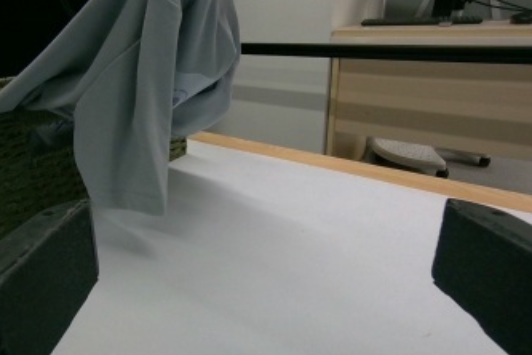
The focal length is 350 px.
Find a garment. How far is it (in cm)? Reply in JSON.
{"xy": [136, 99], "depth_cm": 28.0}
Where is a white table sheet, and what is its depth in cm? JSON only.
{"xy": [278, 259], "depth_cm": 30.6}
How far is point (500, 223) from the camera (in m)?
0.076
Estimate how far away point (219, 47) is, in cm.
31.6
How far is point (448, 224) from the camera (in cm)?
8.7
